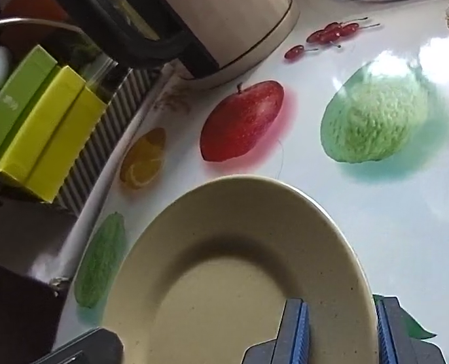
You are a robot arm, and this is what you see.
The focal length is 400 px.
distance camera to pixel x=292, y=209 = 14.2 centimeters
pixel x=394, y=20 range from camera = 28.2 centimeters
distance camera to pixel x=320, y=61 = 30.8 centimeters
camera range to pixel x=347, y=282 = 11.5 centimeters
pixel x=255, y=140 / pixel x=226, y=85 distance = 9.9 centimeters
extra depth of pixel x=226, y=85 over pixel x=442, y=217 = 20.0 centimeters
